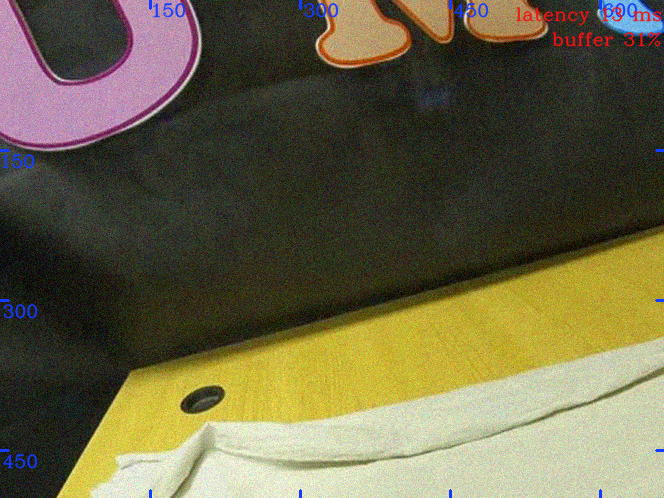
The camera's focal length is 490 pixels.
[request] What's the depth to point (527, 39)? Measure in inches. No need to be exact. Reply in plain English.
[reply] From the viewpoint of this photo, point (527, 39) is 20in away.
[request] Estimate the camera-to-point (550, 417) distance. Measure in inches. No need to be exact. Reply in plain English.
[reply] The distance from the camera to point (550, 417) is 13in.
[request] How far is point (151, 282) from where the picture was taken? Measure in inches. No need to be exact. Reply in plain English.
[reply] Point (151, 282) appears at a camera distance of 21in.
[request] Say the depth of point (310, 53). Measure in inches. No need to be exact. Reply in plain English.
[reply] Measured from the camera, point (310, 53) is 19in away.
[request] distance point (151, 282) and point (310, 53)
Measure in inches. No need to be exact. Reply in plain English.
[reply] As the crow flies, point (151, 282) to point (310, 53) is 14in.
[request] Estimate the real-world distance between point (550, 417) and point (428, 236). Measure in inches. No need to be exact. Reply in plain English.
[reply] Point (550, 417) and point (428, 236) sit about 12in from each other.
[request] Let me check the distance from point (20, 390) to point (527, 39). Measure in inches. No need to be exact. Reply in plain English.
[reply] The distance of point (20, 390) from point (527, 39) is about 33in.
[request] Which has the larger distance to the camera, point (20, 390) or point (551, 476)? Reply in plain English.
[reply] Comparing how far point (20, 390) and point (551, 476) are from the camera, the farther is point (20, 390).
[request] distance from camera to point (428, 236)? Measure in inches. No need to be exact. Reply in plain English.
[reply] From where the picture was taken, point (428, 236) is about 23in away.
